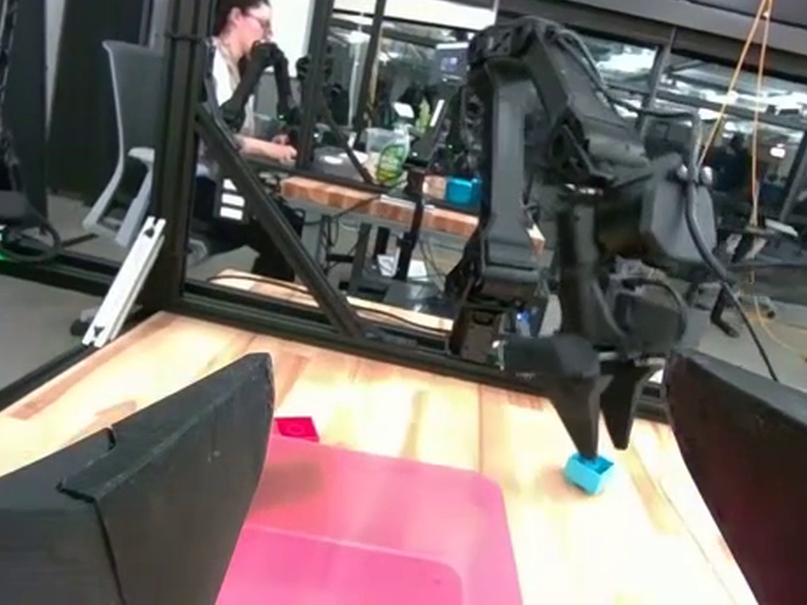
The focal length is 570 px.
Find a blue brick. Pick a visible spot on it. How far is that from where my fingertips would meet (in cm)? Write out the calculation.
Where the fingertips would meet: at (484, 382), depth ≈ 10.9 cm
Blue brick: at (590, 474), depth ≈ 48.4 cm
Ahead = object depth - fingertip depth = 48.4 - 10.9 = 37.5 cm
Right of the fingertips ≈ 12.7 cm
Down from the fingertips ≈ 14.3 cm
Total distance = √(ahead² + right² + down²) = √(37.5² + 12.7² + 14.3²) = 42.1 cm
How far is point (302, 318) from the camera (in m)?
0.680
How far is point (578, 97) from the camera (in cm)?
49.9
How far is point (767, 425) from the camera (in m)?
0.080
